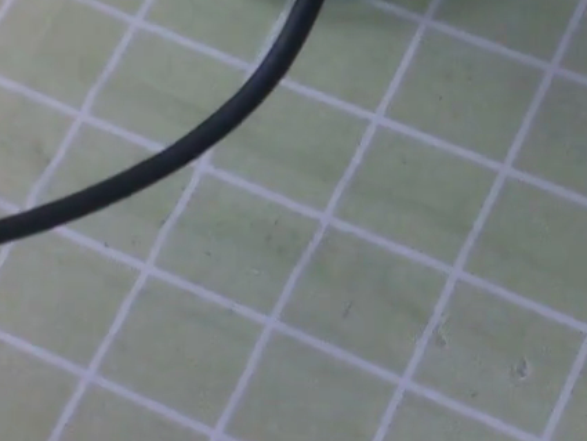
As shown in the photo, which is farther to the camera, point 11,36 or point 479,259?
point 11,36

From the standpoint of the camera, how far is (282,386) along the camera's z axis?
0.404 metres

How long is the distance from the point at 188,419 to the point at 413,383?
0.240 ft

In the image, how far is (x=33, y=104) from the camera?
0.456 metres

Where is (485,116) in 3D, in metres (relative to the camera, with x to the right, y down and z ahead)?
(0.064, -0.035, 0.417)

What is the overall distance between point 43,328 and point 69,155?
0.061 meters

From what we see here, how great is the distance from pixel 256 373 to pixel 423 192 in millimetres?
81

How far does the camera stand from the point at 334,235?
16.37 inches

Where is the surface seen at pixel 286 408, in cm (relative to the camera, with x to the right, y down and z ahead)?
(-0.2, 6.0, 40.1)

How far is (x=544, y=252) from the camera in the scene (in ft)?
1.306

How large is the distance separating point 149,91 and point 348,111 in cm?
7.1

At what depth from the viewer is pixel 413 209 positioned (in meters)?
0.412

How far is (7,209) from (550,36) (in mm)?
195

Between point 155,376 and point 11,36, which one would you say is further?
point 11,36

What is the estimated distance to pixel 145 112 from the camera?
17.55 inches

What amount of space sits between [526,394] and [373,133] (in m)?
0.103

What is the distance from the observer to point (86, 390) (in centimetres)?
41.8

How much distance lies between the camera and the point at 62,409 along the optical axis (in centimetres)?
41.8

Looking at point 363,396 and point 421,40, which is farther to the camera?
point 421,40

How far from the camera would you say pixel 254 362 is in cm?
40.8

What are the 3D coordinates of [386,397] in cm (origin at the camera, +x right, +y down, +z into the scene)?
(2.9, 5.6, 39.5)
